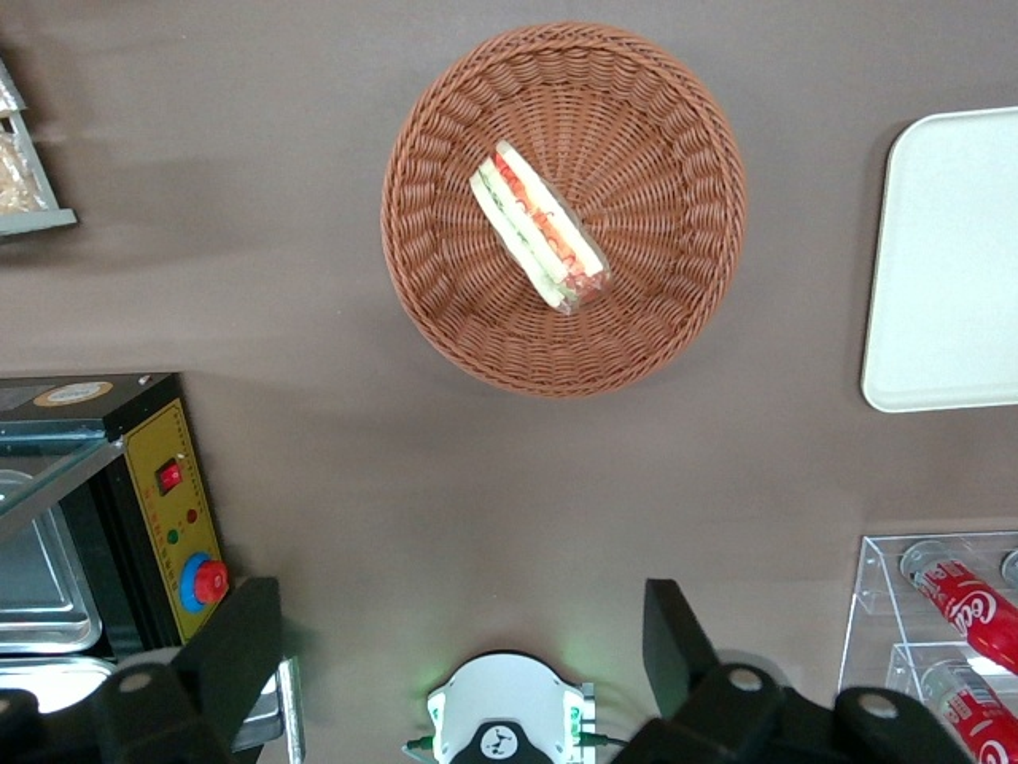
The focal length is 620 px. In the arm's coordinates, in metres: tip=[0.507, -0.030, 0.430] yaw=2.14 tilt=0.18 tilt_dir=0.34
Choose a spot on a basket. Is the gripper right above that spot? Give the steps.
Basket: at (431, 239)
Going straight down, the gripper lands at: (515, 293)
Gap right in the image ~ -0.073 m
Gap up in the image ~ 0.049 m
Image right, in the arm's axes = (cos(yaw), sin(yaw)) = (cos(2.14), sin(2.14)) = (-0.539, 0.842)
Image up, in the arm's axes = (-sin(yaw), cos(yaw)) = (-0.842, -0.539)
Move = gap right * image right + gap up * image up = -0.073 * (-0.539, 0.842) + 0.049 * (-0.842, -0.539) = (-0.002, -0.088) m
Goal = tip + move = (0.507, -0.030) + (-0.002, -0.088) = (0.505, -0.118) m
Length of the move = sqrt((-0.002)**2 + (-0.088)**2) = 0.088 m
Lined up (within 0.02 m)? 0.088 >= 0.02, so no
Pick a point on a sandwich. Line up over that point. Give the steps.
Sandwich: at (541, 223)
Going straight down, the gripper lands at: (515, 293)
Gap right in the image ~ 0.022 m
Gap up in the image ~ 0.068 m
Image right, in the arm's axes = (cos(yaw), sin(yaw)) = (cos(2.14), sin(2.14)) = (-0.539, 0.842)
Image up, in the arm's axes = (-sin(yaw), cos(yaw)) = (-0.842, -0.539)
Move = gap right * image right + gap up * image up = 0.022 * (-0.539, 0.842) + 0.068 * (-0.842, -0.539) = (-0.069, -0.018) m
Goal = tip + move = (0.507, -0.030) + (-0.069, -0.018) = (0.438, -0.048) m
Length of the move = sqrt((-0.069)**2 + (-0.018)**2) = 0.071 m
Already lined up (within 0.02 m)? 0.071 >= 0.02, so no
